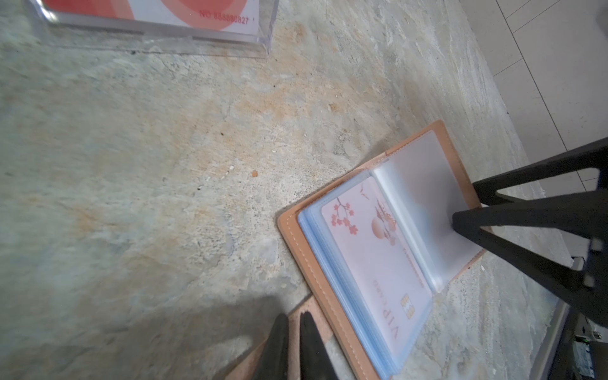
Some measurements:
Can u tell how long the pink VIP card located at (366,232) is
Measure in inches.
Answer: 3.5 inches
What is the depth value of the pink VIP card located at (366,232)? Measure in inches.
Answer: 5.1 inches
